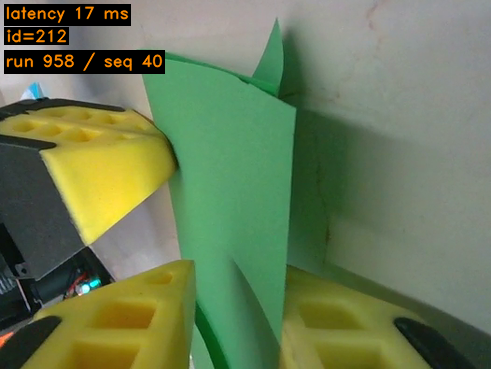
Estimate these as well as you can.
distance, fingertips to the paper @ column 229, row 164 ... 1.2 in
